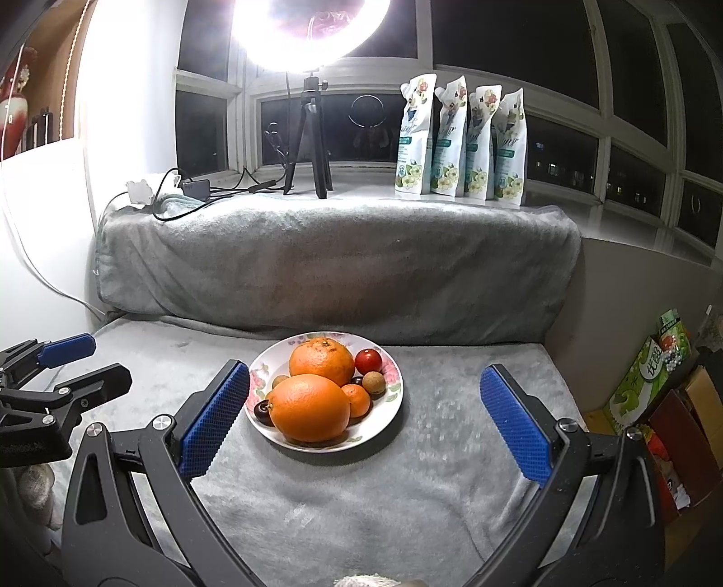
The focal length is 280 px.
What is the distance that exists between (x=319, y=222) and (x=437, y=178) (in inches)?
10.59

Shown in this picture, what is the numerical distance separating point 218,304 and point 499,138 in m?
0.576

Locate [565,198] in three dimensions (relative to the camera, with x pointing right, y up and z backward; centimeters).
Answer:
(87.7, 37.5, -93.1)

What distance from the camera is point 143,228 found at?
1.139 ft

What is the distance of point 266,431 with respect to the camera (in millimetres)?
231

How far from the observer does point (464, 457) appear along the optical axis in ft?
0.742

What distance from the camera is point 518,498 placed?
0.558ft

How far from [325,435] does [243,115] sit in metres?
1.144

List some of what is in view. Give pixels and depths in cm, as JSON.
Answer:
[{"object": "red cherry tomato", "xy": [368, 361], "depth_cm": 30.3}, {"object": "raised back cushion", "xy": [338, 261], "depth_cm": 33.6}, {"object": "grey blanket", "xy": [407, 497], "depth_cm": 19.2}, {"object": "tripod", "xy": [317, 141], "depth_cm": 38.5}, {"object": "dark cherry", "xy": [261, 412], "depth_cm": 23.9}, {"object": "floral white plate", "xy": [387, 414], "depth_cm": 25.8}]

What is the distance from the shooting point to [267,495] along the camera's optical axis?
0.190 m

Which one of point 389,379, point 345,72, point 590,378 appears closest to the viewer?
point 389,379

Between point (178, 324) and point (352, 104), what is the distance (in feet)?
3.204

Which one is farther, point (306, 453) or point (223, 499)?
point (306, 453)

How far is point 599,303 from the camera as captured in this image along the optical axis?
0.347 meters

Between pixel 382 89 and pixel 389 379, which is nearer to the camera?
pixel 389 379

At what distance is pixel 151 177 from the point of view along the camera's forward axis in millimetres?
340

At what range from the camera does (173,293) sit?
38.7 cm

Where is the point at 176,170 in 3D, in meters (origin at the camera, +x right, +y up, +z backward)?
(-0.343, 0.211, -0.395)
